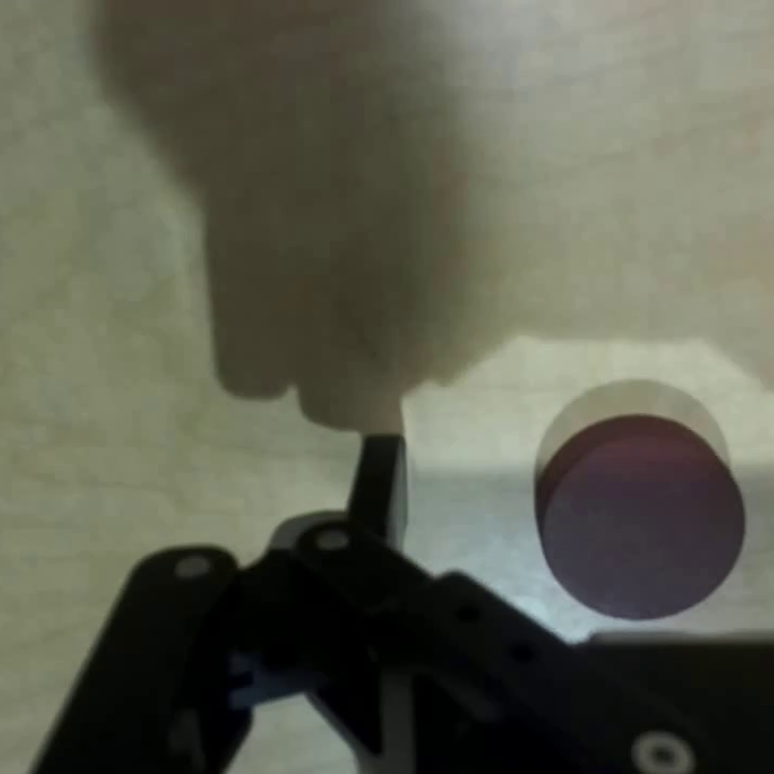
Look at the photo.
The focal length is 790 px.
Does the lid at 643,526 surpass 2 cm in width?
Yes

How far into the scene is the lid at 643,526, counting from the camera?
The camera is 14.7 cm from the lid at 643,526.

